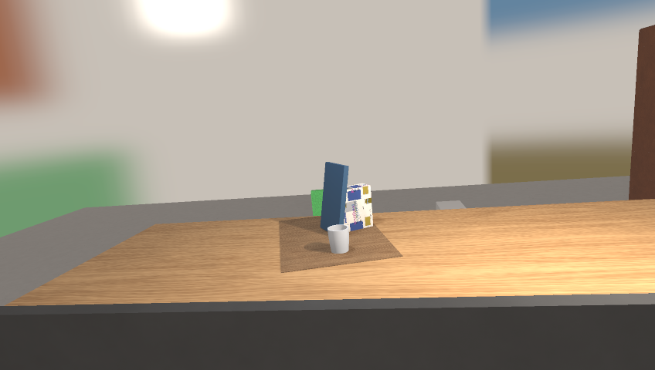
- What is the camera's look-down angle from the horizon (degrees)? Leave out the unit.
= 11
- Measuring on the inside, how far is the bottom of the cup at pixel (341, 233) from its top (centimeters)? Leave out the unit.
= 4.9
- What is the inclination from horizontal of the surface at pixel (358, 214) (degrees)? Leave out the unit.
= 90
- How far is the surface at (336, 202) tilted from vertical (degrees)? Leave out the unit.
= 10
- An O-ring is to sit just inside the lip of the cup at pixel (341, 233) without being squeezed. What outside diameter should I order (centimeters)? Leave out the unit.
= 4.4
